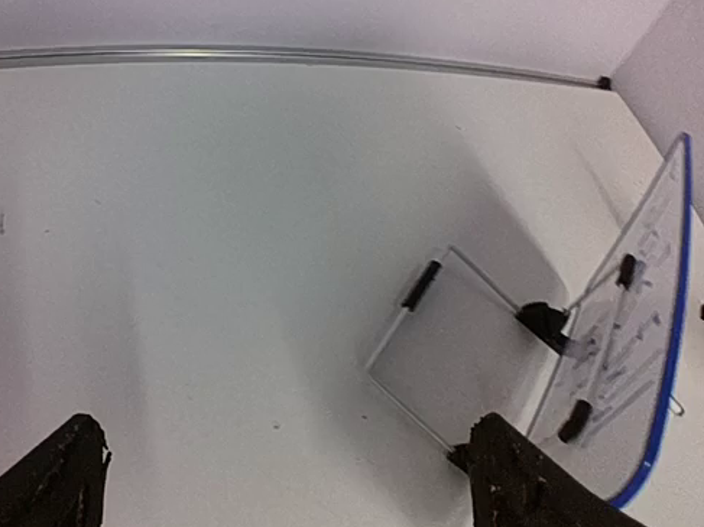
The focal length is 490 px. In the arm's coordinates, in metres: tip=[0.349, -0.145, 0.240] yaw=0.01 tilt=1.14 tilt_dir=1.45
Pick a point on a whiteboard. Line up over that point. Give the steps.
Whiteboard: at (616, 366)
Going straight down, the gripper lands at: (190, 495)
Error right in the picture ≈ 0.212 m
Error up in the picture ≈ 0.046 m
Picture right, in the arm's axes = (cos(yaw), sin(yaw)) = (cos(0.01), sin(0.01)) = (1.000, 0.010)
Picture up, in the arm's axes = (-sin(yaw), cos(yaw)) = (-0.010, 1.000)
Move = error right · picture right + error up · picture up = 0.212 · (1.000, 0.010) + 0.046 · (-0.010, 1.000) = (0.212, 0.048) m
Goal = tip + move = (0.349, -0.145) + (0.212, 0.048) = (0.561, -0.097) m
Distance to move = √(0.212² + 0.048²) = 0.217 m
Already lined up (within 0.02 m)? 0.217 ≥ 0.02, so no
